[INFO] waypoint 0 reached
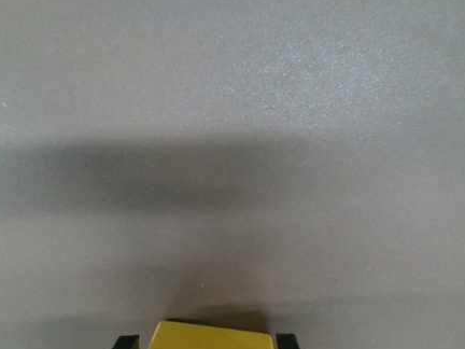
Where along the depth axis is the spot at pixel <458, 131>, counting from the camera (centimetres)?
Roughly 16.4 cm from the viewpoint.
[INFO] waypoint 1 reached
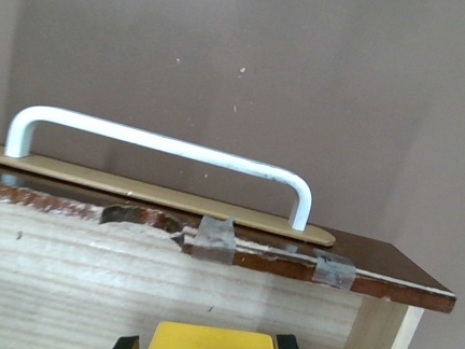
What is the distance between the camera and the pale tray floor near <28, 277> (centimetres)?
Depth: 25.8 cm.
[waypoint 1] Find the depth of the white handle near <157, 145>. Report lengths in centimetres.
22.0 cm or so.
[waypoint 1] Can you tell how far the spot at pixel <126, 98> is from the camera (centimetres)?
It's roughly 36.1 cm from the lens.
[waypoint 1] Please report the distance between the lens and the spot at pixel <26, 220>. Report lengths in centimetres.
Approximately 25.0 cm.
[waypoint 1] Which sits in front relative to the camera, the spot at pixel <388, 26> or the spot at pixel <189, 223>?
The spot at pixel <189, 223> is closer to the camera.
